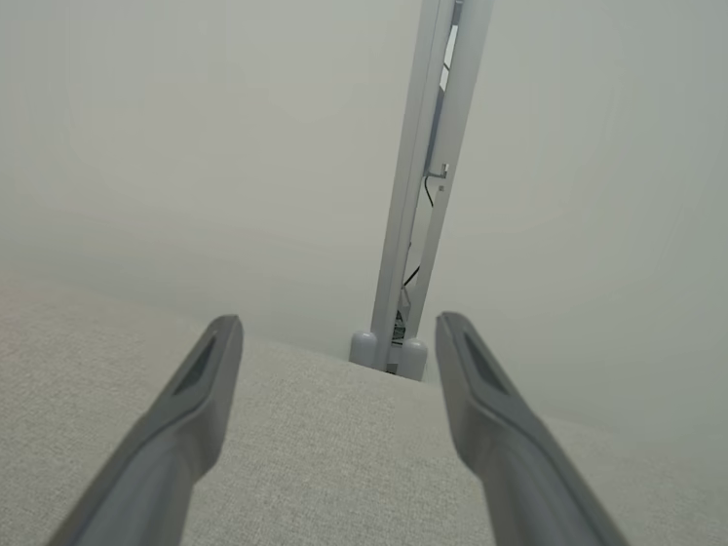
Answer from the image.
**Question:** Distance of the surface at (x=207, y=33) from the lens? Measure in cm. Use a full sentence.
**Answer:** Relative to the camera, the surface at (x=207, y=33) sits at a depth of 60.9 cm.

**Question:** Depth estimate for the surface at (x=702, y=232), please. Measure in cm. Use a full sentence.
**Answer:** In camera coordinates, the surface at (x=702, y=232) has a depth of 58.5 cm.

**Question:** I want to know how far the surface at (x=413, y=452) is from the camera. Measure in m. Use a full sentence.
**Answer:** The surface at (x=413, y=452) has a depth from the camera of 0.337 m.

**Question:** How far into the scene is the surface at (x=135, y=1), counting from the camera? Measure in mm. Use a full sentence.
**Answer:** In this image, the depth of the surface at (x=135, y=1) is roughly 609 mm.

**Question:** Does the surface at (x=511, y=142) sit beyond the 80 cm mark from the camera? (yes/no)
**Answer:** No

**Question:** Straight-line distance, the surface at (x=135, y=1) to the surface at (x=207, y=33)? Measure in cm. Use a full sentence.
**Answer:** The vector from the surface at (x=135, y=1) to the surface at (x=207, y=33) has a length of 10.6 cm.

